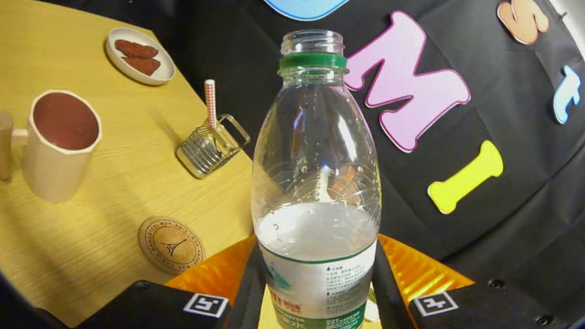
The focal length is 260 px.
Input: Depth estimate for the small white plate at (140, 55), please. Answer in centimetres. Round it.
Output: Depth: 52 centimetres.
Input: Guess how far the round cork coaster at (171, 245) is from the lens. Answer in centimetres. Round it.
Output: Maybe 29 centimetres.
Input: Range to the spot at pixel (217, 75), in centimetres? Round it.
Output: Somewhere near 65 centimetres.
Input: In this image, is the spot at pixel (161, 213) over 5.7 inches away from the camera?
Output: Yes.
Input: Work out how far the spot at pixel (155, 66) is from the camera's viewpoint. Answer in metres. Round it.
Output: Depth: 0.55 metres.
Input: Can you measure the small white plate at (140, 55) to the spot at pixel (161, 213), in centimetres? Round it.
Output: approx 48 centimetres
